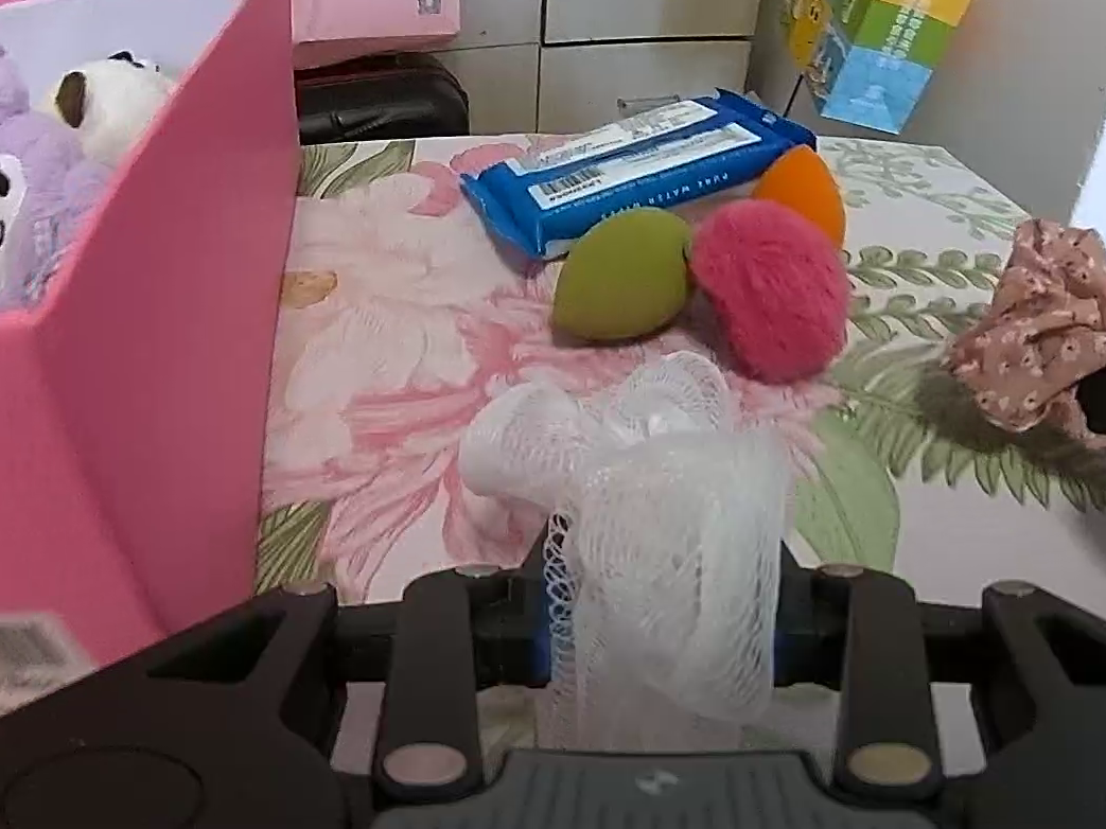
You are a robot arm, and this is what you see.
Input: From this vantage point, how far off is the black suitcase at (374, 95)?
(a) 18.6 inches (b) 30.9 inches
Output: b
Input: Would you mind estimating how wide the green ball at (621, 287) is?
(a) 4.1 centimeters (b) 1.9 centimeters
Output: a
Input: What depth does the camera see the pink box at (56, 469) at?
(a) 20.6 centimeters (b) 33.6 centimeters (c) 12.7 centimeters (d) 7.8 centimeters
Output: d
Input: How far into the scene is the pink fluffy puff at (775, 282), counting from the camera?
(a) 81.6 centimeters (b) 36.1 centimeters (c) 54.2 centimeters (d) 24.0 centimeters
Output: d
